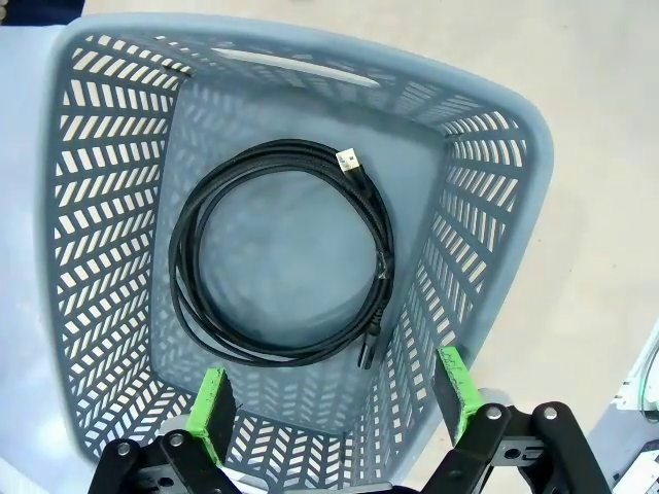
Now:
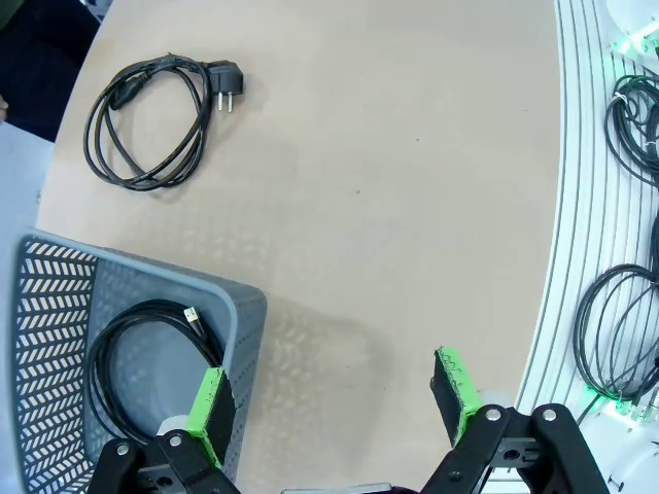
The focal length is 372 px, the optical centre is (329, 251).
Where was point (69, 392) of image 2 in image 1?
[133, 292]
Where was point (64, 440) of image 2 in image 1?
[127, 362]
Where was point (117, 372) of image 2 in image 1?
[209, 252]
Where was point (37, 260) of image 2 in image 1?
[91, 84]
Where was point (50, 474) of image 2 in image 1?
[112, 415]
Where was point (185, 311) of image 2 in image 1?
[338, 155]
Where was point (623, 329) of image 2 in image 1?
out of view
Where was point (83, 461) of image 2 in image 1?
[150, 382]
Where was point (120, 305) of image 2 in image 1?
[218, 153]
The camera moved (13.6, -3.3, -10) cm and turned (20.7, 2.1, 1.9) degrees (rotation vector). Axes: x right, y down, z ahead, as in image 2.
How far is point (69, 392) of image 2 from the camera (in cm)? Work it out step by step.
In image 1: (133, 292)
Lens distortion: too large to triangulate
Depth by eye ≈ 33.0 cm
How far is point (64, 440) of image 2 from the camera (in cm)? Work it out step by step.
In image 1: (127, 362)
Lens distortion: too large to triangulate
Depth by eye ≈ 31.6 cm
